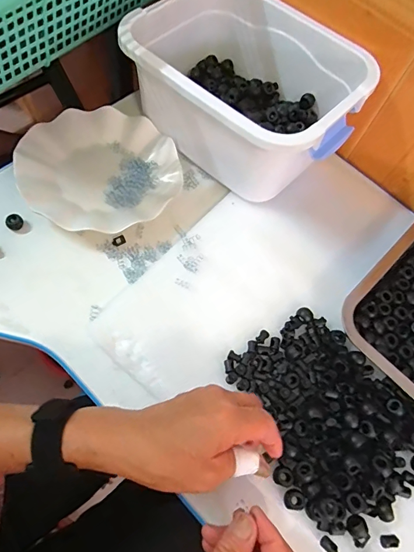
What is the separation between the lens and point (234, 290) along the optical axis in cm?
43.5

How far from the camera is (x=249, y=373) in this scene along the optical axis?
387 mm

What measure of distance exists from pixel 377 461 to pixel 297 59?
463 millimetres

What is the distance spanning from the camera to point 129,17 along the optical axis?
435 mm

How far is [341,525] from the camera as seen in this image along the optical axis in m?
0.345

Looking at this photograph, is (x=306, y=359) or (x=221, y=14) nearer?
(x=306, y=359)

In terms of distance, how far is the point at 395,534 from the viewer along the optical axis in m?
0.349

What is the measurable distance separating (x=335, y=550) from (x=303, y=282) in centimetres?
25.4

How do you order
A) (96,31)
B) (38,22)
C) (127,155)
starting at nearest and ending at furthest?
(38,22) < (96,31) < (127,155)

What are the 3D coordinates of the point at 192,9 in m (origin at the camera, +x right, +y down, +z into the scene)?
(-0.018, -0.325, 0.491)

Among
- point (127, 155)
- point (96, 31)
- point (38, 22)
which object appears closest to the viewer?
point (38, 22)

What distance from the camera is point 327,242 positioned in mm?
485

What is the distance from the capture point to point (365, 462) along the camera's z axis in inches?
13.96

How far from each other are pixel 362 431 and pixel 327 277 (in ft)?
0.558

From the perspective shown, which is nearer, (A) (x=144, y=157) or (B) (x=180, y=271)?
(B) (x=180, y=271)

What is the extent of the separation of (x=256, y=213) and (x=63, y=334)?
0.263 metres

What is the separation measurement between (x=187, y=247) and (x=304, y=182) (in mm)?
182

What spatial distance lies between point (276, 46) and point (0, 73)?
328mm

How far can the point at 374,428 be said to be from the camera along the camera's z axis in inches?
14.63

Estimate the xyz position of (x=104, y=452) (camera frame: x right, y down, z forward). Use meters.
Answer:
(-0.070, 0.121, 0.267)

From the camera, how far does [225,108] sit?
38.6 cm

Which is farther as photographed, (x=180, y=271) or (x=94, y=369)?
(x=180, y=271)

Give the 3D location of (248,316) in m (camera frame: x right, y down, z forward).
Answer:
(0.043, 0.043, 0.420)
